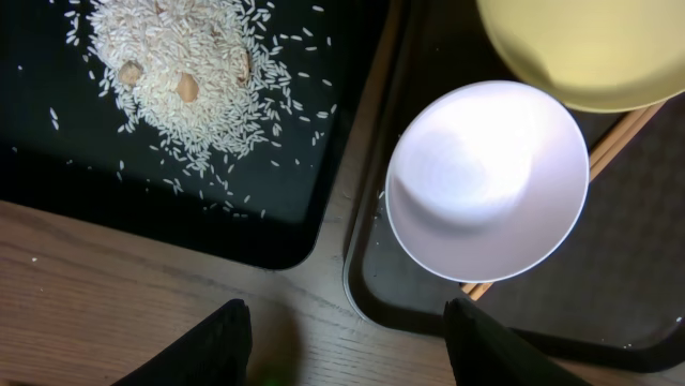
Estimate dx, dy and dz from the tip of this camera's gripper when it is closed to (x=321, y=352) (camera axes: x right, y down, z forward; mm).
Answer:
(-18, 95, 188)

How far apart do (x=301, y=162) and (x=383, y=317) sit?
135mm

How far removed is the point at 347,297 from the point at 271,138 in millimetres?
126

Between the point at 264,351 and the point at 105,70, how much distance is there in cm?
23.2

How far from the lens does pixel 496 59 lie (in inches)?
8.90

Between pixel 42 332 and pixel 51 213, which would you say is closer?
pixel 51 213

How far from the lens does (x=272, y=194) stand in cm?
24.3

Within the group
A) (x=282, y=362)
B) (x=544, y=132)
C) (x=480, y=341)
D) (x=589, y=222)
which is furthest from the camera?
(x=282, y=362)

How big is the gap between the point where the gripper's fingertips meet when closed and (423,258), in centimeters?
13.0

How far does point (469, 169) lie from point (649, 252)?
0.537 feet

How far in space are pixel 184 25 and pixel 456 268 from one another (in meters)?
0.23

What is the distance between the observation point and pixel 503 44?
21.9 centimetres

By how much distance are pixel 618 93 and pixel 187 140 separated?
0.28 m

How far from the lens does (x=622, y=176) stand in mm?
250

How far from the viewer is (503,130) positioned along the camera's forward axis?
0.752 feet

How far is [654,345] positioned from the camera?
288 millimetres

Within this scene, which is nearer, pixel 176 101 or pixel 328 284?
pixel 176 101

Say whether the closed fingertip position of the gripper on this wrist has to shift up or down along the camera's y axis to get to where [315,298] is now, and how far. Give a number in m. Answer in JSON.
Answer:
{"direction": "down", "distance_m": 0.047}

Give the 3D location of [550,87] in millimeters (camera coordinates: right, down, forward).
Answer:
(133, -69, 223)

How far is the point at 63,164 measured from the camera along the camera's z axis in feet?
0.76

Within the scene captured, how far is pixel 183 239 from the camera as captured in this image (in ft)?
0.80

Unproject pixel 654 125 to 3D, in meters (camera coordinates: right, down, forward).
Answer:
(0.216, -0.048, 0.241)

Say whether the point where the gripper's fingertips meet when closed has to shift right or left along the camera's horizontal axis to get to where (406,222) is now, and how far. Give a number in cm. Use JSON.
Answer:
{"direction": "right", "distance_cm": 4.1}

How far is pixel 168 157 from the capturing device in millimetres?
234

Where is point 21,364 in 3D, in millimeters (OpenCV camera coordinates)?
(-258, 135, 275)

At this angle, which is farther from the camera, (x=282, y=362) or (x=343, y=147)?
(x=282, y=362)

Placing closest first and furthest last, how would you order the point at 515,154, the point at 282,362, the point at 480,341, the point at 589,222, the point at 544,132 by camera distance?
the point at 480,341 → the point at 544,132 → the point at 515,154 → the point at 589,222 → the point at 282,362
